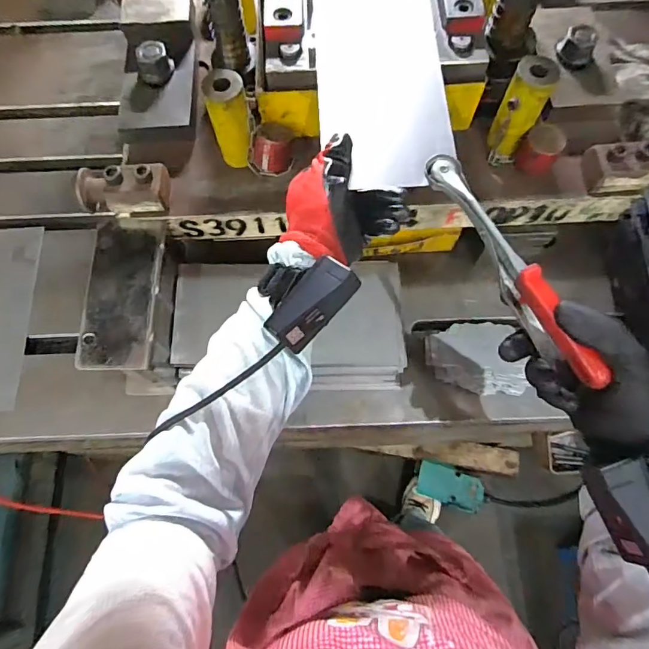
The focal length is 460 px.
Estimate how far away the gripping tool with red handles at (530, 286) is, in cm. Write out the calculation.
Edge pixels: (433, 156), (593, 389)
Real span ≈ 21.6 cm
Span in the image = √((593 − 433)² + (389 − 156)²) = 283 px
Distance = focal length × real span / span in the image = 460 × 21.6 / 283 = 35.1 cm
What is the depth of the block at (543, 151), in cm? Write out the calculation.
Edge pixels: (556, 125), (523, 172)
Real span ≈ 6.1 cm
Span in the image = √((556 − 523)² + (172 − 125)²) = 57 px
Distance = focal length × real span / span in the image = 460 × 6.1 / 57 = 49.2 cm
